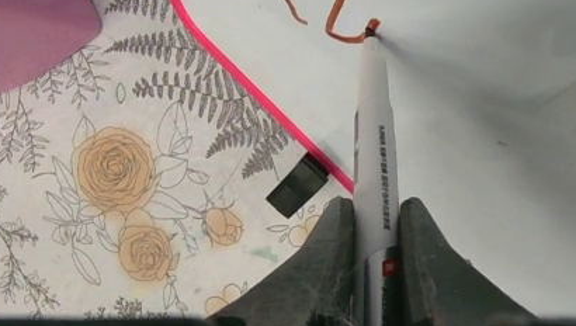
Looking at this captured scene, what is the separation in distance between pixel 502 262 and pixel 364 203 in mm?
106

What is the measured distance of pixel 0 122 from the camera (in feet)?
1.013

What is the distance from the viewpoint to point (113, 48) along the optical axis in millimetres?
292

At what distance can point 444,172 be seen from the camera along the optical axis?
7.96 inches

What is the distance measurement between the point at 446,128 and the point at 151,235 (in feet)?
0.536

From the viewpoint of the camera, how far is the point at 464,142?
0.185 meters

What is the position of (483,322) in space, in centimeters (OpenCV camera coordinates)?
(2.5, 2.0, 7.5)

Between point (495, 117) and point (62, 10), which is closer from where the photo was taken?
point (495, 117)

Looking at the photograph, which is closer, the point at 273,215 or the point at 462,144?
the point at 462,144

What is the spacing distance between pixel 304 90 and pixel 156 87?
0.089 metres

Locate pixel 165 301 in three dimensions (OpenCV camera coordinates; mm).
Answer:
(-56, 65, 299)

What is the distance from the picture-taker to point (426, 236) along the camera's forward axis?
0.112m

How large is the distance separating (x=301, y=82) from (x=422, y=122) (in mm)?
54

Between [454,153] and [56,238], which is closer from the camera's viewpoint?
[454,153]

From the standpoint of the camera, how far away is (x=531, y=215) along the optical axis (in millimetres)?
186

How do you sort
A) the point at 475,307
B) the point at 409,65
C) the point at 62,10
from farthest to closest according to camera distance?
the point at 62,10, the point at 409,65, the point at 475,307

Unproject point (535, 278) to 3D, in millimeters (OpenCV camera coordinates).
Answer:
(87, 41, 205)

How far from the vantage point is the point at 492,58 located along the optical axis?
0.155 meters

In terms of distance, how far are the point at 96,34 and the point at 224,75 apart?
0.205ft

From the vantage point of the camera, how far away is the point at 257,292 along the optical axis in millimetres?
91

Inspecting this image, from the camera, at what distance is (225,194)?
0.287m

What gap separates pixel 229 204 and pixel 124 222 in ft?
0.170

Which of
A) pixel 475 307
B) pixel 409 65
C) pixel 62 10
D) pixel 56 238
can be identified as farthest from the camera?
pixel 56 238
